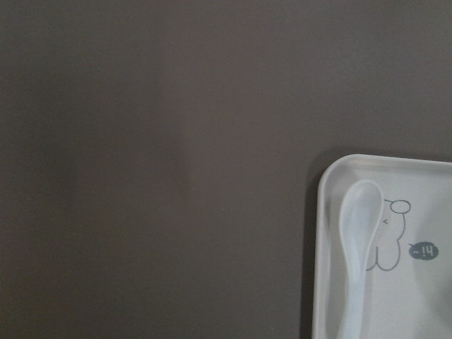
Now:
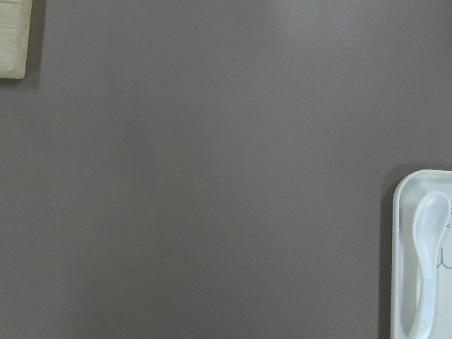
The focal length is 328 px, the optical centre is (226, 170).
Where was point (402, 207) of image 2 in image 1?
[330, 197]
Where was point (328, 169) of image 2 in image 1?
[242, 152]
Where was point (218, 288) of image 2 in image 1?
[106, 290]
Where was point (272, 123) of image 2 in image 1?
[177, 98]
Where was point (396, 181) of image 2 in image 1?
[322, 168]
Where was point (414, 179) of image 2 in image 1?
[343, 165]
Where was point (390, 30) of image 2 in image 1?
out of view
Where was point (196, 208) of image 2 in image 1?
[81, 197]
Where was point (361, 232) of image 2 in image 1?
[280, 226]
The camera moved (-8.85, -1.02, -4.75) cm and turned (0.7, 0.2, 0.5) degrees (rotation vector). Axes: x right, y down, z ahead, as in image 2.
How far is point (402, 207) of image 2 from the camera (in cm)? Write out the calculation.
Match in image 1: (330, 197)
Lens distortion: small
Without the rotation = (330, 197) rotated by (-0.7, -0.2, -0.5) degrees = (329, 200)
Parallax in x = 329 - 402 = -73 px
Pixels from centre = 329 - 226 = 103 px
Depth = (focal length * move right - pixels from centre * move ahead) / parallax = (328 * (-8.85) - 103 * (-4.75)) / (-73) = (-2902.8 - (-489.25)) / (-73) = -2413.55 / (-73) = 33.1 cm
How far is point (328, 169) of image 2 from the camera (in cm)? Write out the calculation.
Match in image 1: (242, 152)
Lens distortion: small
Without the rotation = (242, 152) rotated by (-0.7, -0.2, -0.5) degrees = (241, 156)
Parallax in x = 241 - 328 = -87 px
Pixels from centre = 241 - 226 = 15 px
Depth = (focal length * move right - pixels from centre * move ahead) / parallax = (328 * (-8.85) - 15 * (-4.75)) / (-87) = (-2902.8 - (-71.25)) / (-87) = -2831.55 / (-87) = 32.5 cm
